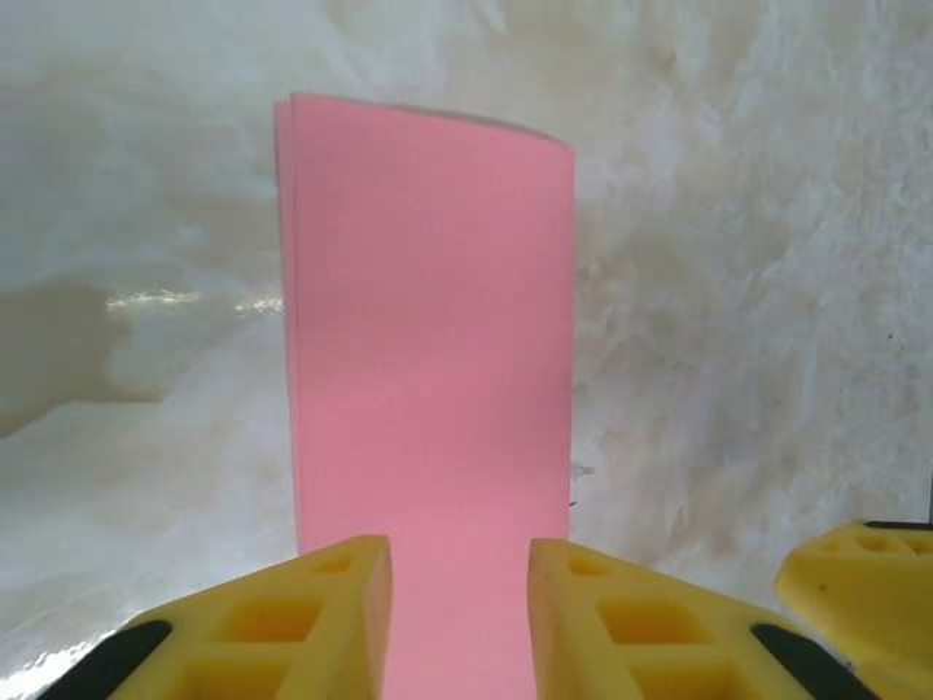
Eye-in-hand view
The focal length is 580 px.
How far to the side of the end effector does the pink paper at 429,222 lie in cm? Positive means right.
-0.9
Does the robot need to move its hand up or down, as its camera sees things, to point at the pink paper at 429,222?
up
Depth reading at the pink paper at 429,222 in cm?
15.5
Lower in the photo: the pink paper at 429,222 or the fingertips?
the fingertips
